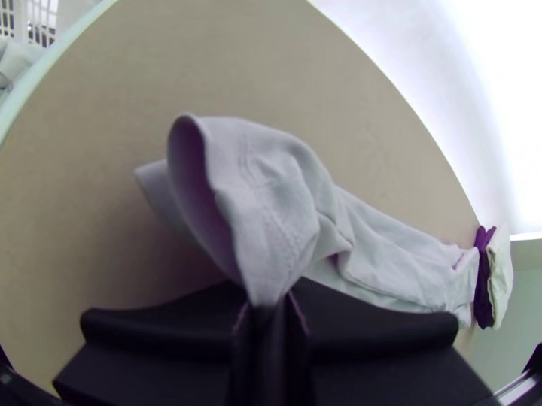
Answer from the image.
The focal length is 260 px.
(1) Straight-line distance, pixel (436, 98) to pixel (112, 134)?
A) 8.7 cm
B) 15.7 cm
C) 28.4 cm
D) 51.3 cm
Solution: D
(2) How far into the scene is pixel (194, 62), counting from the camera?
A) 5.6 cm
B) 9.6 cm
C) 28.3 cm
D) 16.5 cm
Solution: D
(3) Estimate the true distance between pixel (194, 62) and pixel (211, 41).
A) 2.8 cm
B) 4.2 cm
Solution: A
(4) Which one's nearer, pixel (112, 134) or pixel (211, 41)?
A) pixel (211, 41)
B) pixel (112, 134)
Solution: B
